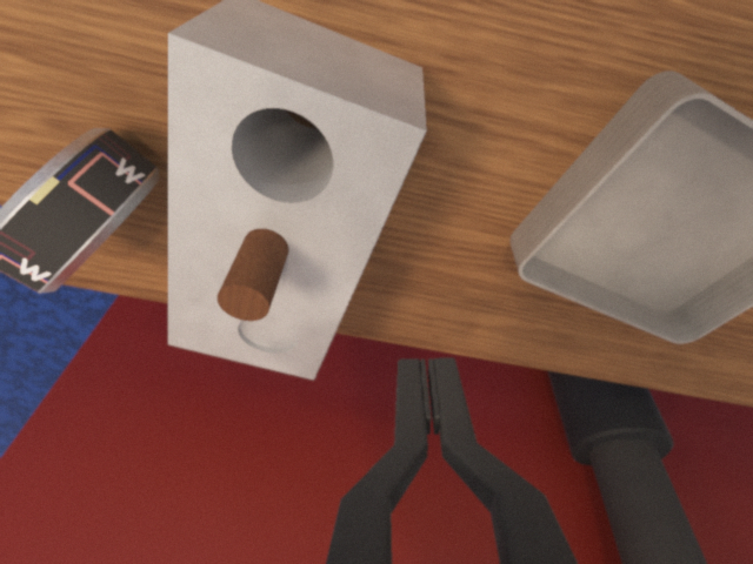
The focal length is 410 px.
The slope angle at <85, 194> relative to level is 61°.
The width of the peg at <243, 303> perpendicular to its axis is 20 mm.
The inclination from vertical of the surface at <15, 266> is 85°.
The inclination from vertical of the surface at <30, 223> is 60°.
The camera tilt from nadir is 43°.
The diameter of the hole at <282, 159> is 38 mm.
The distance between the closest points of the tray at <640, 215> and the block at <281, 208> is 90 mm.
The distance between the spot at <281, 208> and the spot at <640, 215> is 204 mm.
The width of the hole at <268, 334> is 33 mm.
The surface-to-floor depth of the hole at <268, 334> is 3 mm.
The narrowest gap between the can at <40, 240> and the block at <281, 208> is 21 mm.
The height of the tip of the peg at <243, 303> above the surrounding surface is 35 mm.
